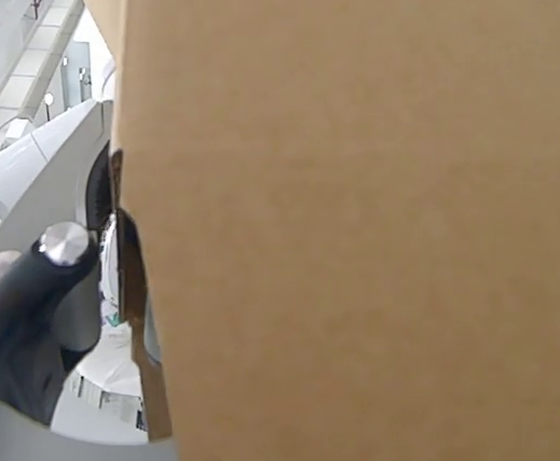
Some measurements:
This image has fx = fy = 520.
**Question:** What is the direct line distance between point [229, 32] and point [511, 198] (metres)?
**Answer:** Just about 0.043 m.

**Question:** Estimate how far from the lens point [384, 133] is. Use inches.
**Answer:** Its depth is about 2.8 in.

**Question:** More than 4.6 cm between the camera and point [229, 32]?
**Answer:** Yep

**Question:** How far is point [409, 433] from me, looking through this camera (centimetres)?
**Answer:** The camera is 6.3 cm from point [409, 433].

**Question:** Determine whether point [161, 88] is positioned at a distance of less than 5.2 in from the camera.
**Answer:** Yep

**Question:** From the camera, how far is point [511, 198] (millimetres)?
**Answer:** Depth: 72 mm.

